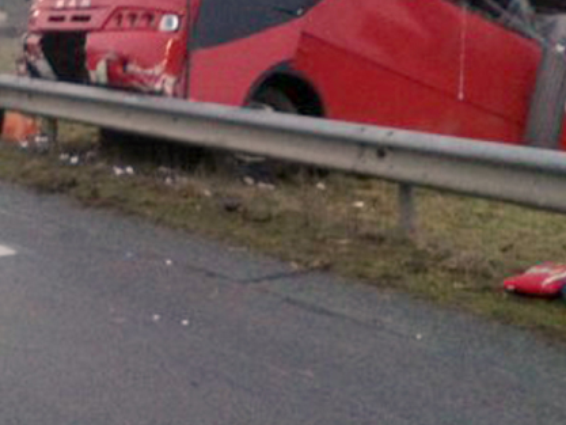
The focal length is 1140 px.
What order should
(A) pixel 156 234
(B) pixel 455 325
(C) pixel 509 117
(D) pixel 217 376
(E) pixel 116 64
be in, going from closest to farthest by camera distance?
(D) pixel 217 376, (B) pixel 455 325, (A) pixel 156 234, (E) pixel 116 64, (C) pixel 509 117

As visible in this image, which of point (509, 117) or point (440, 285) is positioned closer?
point (440, 285)

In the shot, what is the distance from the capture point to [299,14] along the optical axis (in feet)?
30.0

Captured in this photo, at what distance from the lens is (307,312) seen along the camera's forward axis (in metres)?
5.39

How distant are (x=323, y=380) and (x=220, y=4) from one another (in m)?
4.73

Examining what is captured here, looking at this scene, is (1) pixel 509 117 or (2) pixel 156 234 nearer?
(2) pixel 156 234

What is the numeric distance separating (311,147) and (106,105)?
1884 mm

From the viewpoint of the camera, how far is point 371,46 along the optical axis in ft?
31.7

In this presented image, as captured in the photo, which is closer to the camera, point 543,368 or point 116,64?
point 543,368

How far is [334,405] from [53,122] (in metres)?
5.74

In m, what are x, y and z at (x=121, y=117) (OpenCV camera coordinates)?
(-1.21, -0.71, 8.43)

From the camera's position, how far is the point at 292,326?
5.17m

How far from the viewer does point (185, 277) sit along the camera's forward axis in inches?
233

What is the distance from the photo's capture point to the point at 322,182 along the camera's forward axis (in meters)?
9.09

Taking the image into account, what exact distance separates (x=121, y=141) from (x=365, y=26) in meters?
2.31

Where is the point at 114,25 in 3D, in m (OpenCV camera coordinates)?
(-1.29, -1.44, 8.62)

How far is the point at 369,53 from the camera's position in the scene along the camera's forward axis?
9659mm

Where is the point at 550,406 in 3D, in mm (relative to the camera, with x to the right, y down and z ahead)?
(970, 707, 4362)

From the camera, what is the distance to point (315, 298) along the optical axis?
5.64m

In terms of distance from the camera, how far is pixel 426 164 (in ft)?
22.3

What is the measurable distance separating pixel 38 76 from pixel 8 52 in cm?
1149

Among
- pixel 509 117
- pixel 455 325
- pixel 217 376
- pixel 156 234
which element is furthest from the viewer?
pixel 509 117

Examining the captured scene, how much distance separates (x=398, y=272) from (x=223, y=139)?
2.23 metres
